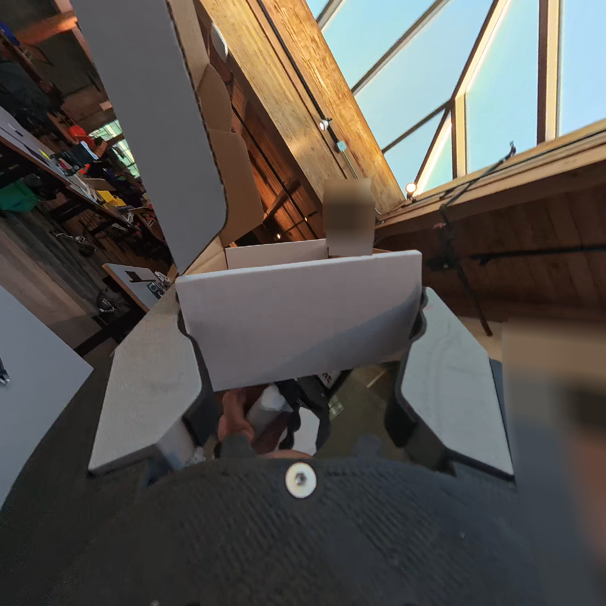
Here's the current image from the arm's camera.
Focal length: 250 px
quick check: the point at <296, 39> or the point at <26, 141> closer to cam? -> the point at <26, 141>
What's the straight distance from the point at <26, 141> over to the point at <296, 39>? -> 2.99 m
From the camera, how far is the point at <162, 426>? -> 0.06 m
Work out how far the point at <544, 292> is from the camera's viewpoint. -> 2.28 m
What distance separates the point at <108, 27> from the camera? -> 0.07 m
